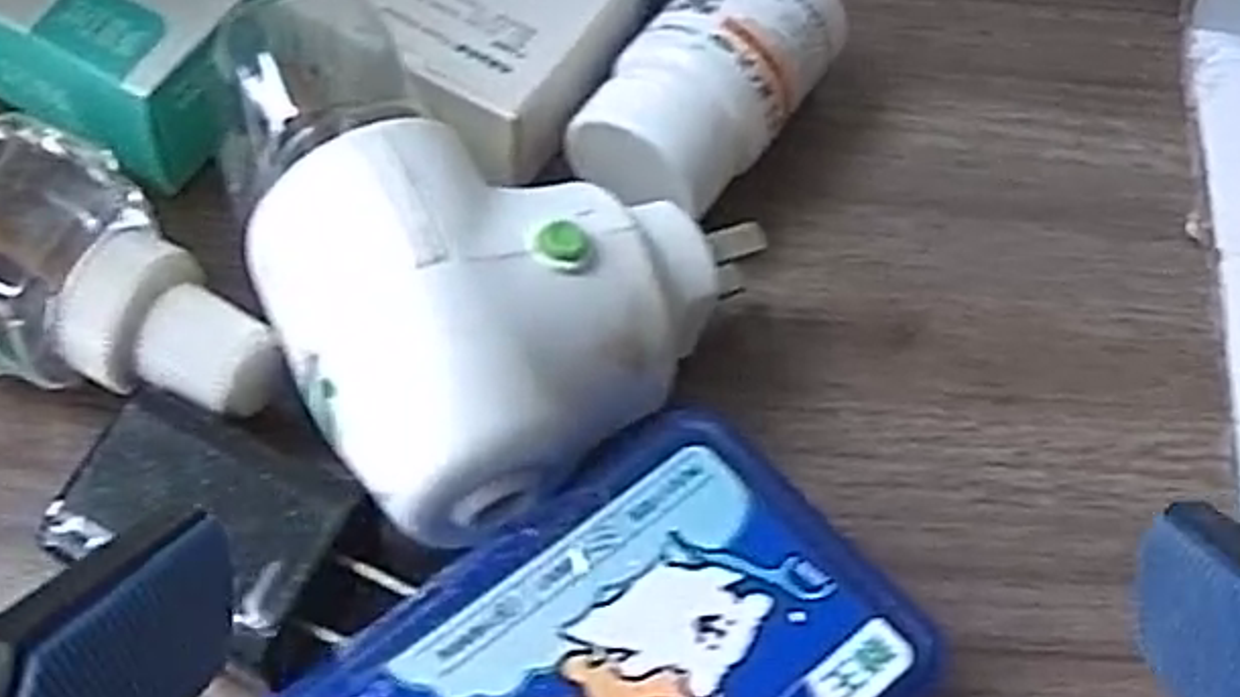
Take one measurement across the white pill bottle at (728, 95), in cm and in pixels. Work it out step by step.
Actual size ≈ 3.2 cm
Edge pixels: (642, 27), (777, 133)
Size in the image = √((777 − 642)² + (133 − 27)²) = 172 px
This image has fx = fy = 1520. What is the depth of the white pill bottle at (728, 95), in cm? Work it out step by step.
Depth = focal length × actual size / size in the image = 1520 × 3.2 / 172 = 28.3 cm
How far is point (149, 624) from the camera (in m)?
0.115
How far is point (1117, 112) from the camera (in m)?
0.325
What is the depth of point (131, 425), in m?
0.237
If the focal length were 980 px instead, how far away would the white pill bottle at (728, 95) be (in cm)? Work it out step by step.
Depth = focal length × actual size / size in the image = 980 × 3.2 / 172 = 18.2 cm
